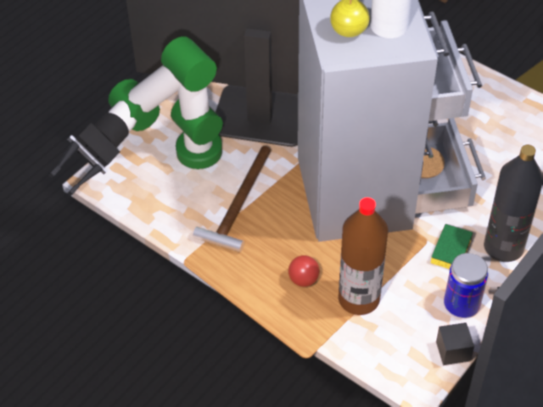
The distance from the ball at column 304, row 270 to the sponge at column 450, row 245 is 0.3 m.
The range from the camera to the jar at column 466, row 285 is 2.2 m.
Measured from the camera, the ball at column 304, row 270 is 2.3 m away.
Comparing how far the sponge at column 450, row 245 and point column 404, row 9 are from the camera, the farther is the sponge at column 450, row 245.
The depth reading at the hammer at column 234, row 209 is 2.4 m.
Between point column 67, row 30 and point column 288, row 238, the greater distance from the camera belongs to point column 67, row 30.
